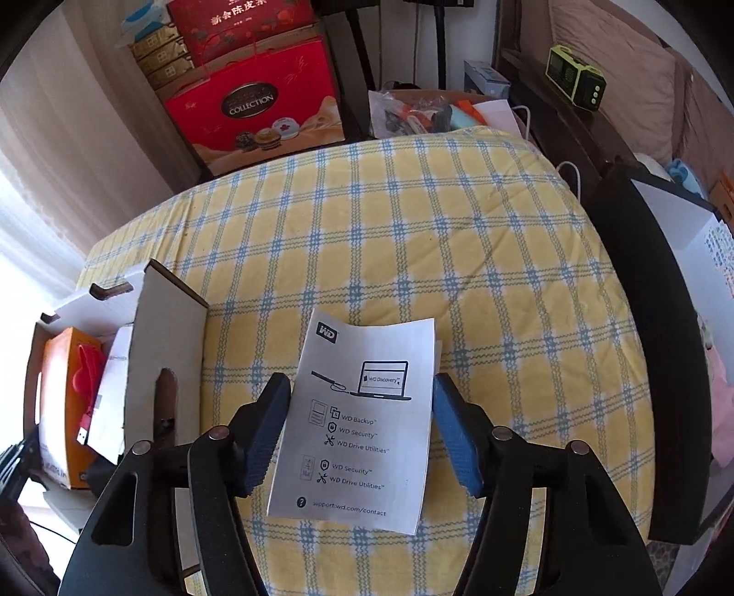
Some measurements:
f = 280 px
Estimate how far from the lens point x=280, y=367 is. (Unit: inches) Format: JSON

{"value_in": 6}

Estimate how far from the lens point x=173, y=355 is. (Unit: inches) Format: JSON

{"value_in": 5}

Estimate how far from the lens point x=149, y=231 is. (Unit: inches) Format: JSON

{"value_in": 9}

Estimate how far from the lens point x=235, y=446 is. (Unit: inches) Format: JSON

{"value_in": 3}

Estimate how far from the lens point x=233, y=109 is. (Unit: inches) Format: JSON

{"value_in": 16}

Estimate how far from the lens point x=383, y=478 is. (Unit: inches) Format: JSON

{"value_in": 4}

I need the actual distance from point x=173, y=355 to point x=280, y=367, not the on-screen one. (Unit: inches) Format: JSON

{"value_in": 3}

